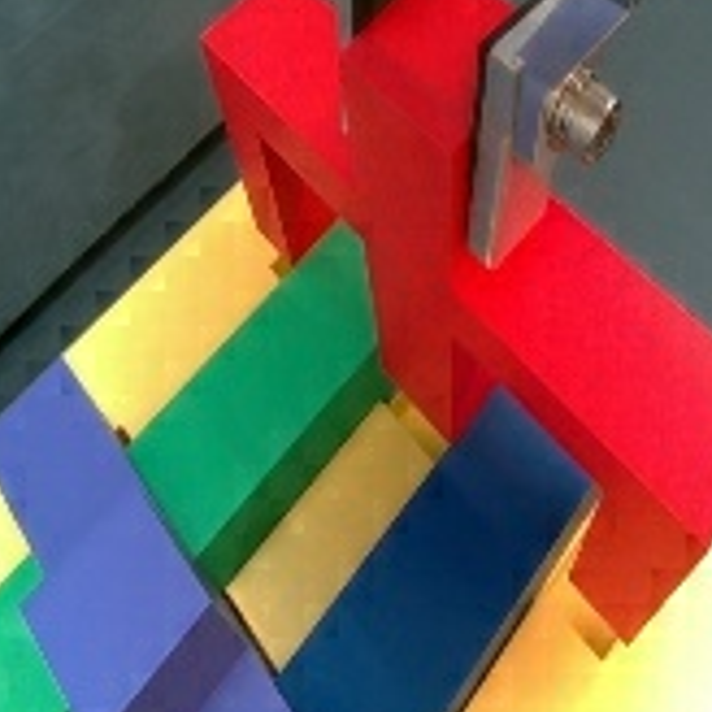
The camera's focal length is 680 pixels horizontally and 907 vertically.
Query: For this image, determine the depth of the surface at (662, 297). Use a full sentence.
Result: The surface at (662, 297) lies at roughly 0.141 m from the camera.
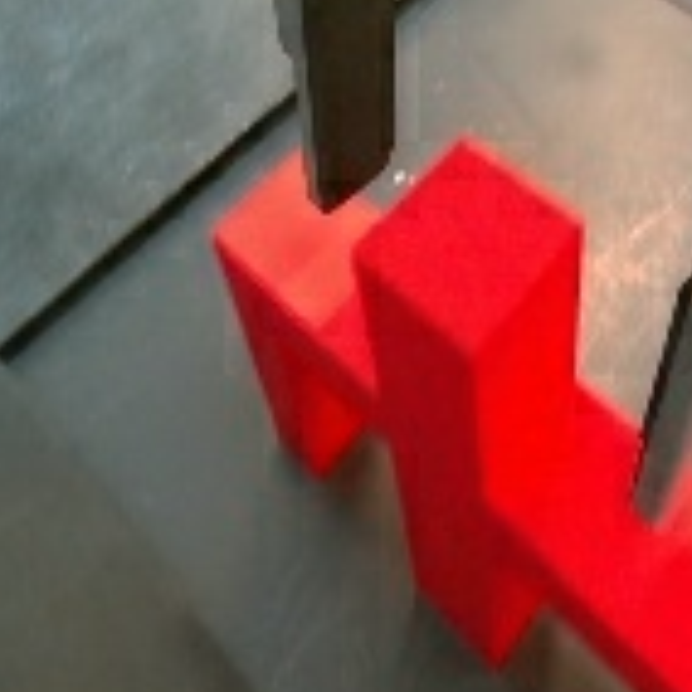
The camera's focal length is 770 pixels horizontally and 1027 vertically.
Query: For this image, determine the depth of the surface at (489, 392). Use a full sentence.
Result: The surface at (489, 392) lies at roughly 0.134 m from the camera.
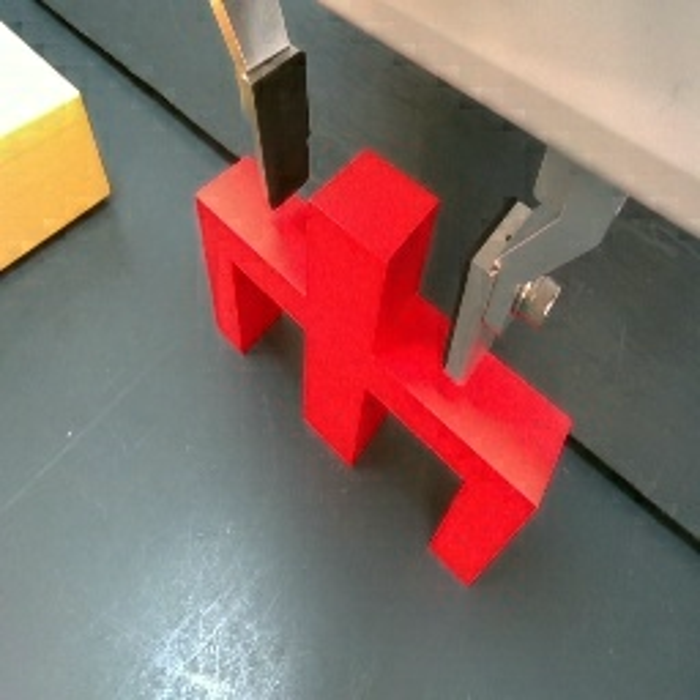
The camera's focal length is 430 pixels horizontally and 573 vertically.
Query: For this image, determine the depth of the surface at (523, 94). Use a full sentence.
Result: The surface at (523, 94) lies at roughly 0.067 m from the camera.
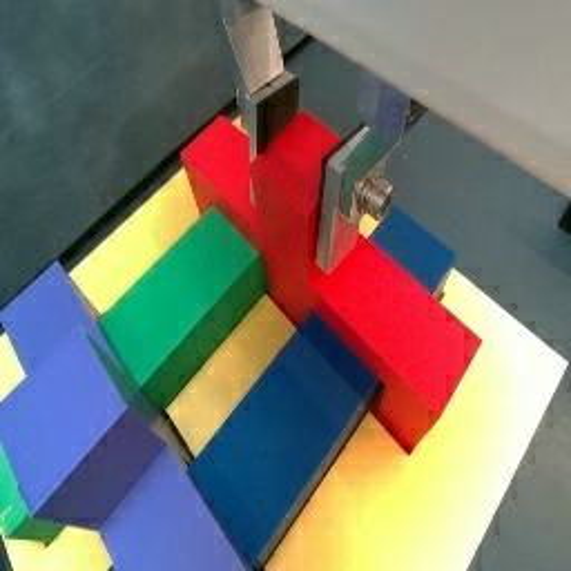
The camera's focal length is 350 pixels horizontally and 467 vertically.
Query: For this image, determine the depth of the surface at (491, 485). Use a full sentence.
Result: The surface at (491, 485) lies at roughly 0.149 m from the camera.
